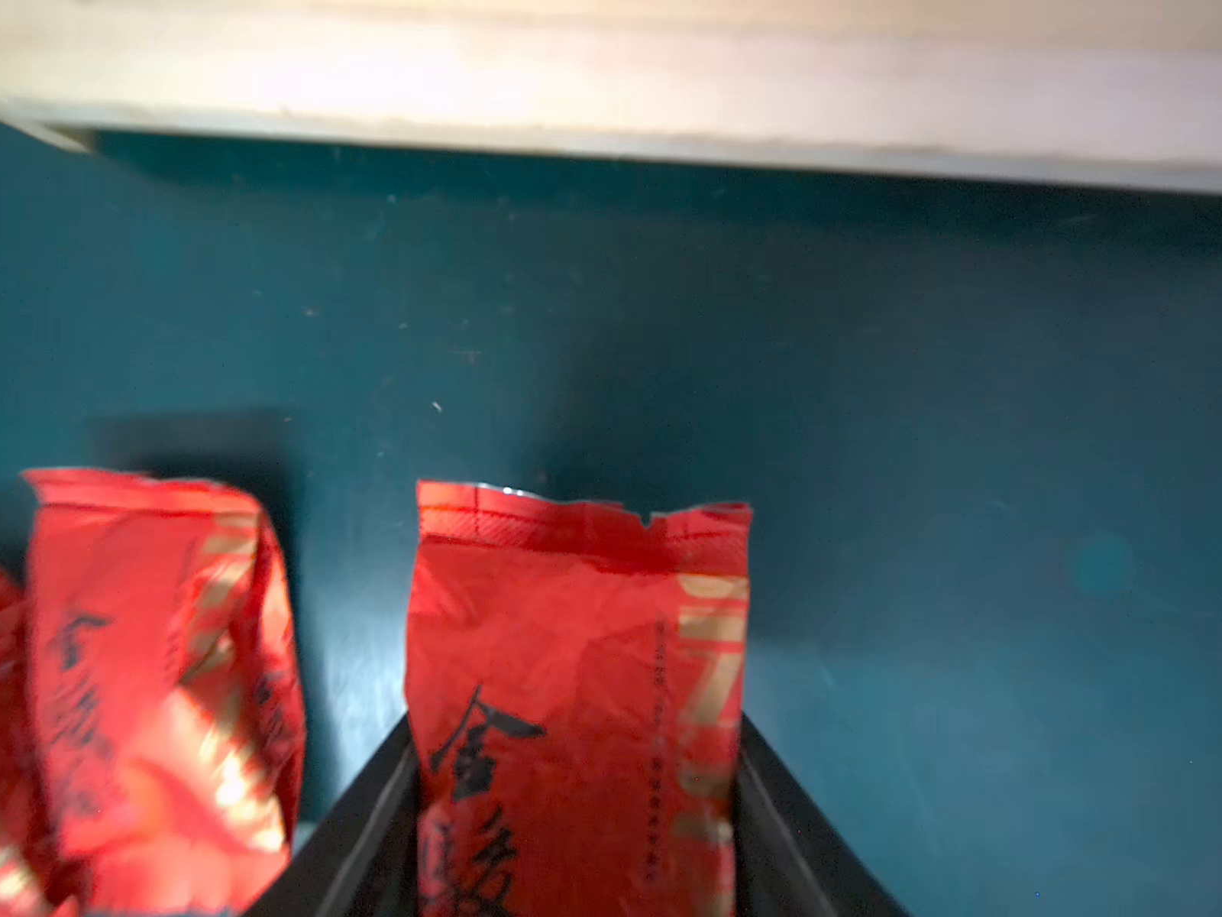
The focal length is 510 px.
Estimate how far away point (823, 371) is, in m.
0.12
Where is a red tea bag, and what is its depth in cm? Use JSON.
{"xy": [578, 613], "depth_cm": 7.1}
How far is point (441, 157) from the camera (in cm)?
12.7
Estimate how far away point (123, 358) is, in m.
0.14
